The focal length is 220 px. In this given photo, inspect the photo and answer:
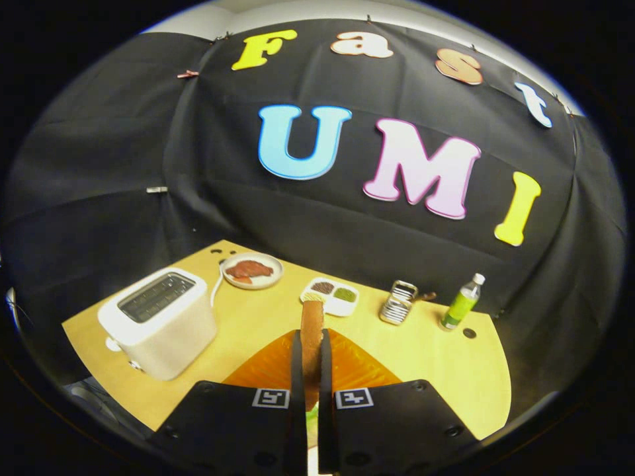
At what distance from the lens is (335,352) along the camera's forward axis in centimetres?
10.5

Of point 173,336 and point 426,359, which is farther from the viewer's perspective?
point 426,359

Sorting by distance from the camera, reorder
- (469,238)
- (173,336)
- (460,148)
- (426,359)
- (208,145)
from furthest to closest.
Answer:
(208,145) → (469,238) → (460,148) → (426,359) → (173,336)

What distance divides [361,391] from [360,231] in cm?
65.5

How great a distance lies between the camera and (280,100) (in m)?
0.633

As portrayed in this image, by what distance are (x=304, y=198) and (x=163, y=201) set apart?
0.726 meters

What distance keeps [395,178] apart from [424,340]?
21.21 inches

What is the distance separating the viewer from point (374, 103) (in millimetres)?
551

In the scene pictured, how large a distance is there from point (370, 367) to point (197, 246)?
109.1cm

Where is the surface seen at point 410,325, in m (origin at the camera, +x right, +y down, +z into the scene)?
(0.257, 0.274, 0.513)

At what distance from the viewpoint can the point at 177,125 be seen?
75.2cm

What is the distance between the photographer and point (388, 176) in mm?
617

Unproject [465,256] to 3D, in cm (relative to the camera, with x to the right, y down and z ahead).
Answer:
(50.2, 6.7, 60.8)

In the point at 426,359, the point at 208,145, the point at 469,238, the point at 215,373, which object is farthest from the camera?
the point at 208,145

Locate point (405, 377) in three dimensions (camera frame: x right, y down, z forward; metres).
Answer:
(0.187, 0.336, 0.338)

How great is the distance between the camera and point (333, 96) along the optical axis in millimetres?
580

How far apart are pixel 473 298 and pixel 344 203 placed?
1.664 feet

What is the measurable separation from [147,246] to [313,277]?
82.4 centimetres

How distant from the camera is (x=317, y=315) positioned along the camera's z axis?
146mm

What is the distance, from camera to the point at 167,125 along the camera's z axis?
71.8 cm

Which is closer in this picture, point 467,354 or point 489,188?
point 467,354

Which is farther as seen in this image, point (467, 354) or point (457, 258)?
point (457, 258)

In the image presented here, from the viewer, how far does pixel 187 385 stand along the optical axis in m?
0.242
